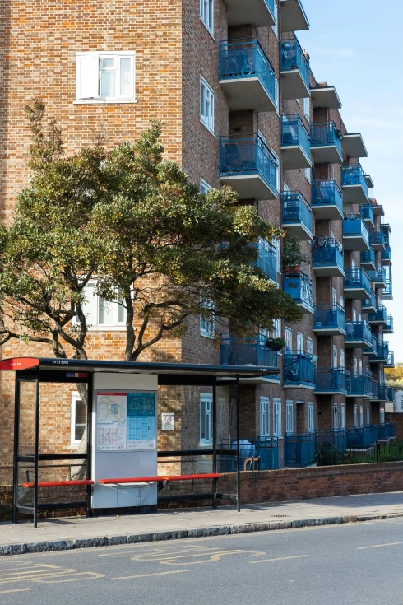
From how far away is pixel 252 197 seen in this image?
28405 millimetres

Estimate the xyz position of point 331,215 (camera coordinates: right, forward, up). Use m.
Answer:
(6.57, 44.39, 4.42)

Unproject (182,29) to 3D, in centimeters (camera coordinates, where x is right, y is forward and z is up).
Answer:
(-48, 2280, 712)

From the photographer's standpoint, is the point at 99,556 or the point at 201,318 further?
the point at 201,318

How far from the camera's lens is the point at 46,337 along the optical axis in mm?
20429

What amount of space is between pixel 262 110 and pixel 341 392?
56.3ft

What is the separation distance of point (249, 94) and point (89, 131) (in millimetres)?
7004

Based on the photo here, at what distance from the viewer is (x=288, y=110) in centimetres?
3737

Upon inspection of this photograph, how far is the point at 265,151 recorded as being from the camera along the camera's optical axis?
28.0 meters

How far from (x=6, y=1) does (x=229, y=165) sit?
7.81 meters

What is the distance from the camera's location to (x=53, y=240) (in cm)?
1605

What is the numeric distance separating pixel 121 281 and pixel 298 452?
696 inches

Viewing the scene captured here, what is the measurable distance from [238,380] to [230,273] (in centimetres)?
218

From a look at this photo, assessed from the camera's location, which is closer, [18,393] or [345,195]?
[18,393]

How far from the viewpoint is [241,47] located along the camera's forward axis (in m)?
28.5

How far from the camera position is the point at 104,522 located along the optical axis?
15174mm

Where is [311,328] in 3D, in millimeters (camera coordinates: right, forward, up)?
(5133, 40923, -1230)

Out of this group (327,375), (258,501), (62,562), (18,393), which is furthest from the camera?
(327,375)

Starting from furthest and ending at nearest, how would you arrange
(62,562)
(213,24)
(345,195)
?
(345,195), (213,24), (62,562)

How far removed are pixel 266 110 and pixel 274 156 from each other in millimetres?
2134

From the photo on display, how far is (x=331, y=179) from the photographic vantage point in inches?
1821

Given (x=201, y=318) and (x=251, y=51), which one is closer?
(x=201, y=318)

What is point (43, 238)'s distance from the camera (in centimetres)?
1616
